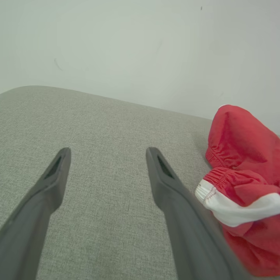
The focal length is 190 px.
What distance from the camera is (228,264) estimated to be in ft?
0.189

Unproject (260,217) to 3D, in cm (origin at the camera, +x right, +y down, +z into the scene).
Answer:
(9.0, 5.8, 15.9)

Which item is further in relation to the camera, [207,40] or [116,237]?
[207,40]

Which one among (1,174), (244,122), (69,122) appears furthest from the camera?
(69,122)

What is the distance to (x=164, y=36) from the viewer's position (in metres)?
0.515

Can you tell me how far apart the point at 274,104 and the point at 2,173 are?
0.709 m

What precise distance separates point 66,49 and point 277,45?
1.857 feet

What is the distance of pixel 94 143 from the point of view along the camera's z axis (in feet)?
0.876

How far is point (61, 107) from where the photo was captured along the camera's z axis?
1.115 ft

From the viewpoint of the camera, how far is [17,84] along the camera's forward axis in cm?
56.2

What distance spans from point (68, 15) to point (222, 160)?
1.690 feet

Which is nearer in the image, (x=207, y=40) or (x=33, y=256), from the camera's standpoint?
(x=33, y=256)

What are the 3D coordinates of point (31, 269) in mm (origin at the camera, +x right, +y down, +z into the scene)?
(-35, 43, 56)

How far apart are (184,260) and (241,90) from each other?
62.5 centimetres

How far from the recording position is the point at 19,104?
1.056 ft

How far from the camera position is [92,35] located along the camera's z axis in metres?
0.504

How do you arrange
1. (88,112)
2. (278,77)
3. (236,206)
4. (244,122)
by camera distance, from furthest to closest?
(278,77)
(88,112)
(244,122)
(236,206)

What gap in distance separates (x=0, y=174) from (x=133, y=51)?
0.467 metres

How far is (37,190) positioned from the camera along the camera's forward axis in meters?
0.072

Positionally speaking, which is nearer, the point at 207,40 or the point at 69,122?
the point at 69,122

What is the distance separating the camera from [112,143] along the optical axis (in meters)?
0.278

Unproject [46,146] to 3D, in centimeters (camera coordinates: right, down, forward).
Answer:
(-12.7, 1.0, 23.9)

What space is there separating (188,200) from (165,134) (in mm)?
265
